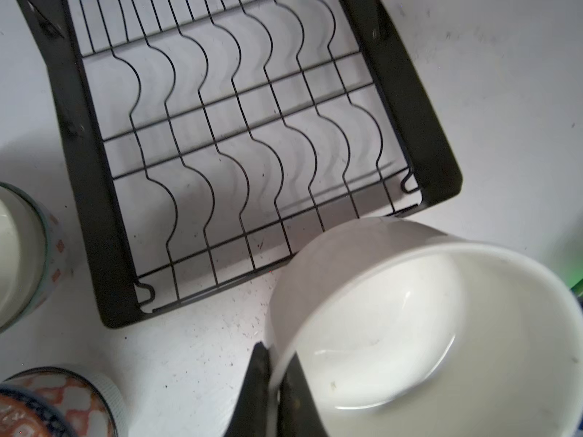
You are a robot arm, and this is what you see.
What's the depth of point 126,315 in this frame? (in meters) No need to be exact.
0.18 m
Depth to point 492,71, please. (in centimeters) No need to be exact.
30 cm
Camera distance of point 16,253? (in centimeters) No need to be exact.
16 cm
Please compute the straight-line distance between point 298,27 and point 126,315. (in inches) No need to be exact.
12 in
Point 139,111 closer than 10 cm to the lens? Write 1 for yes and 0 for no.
0
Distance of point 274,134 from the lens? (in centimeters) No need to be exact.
24 cm
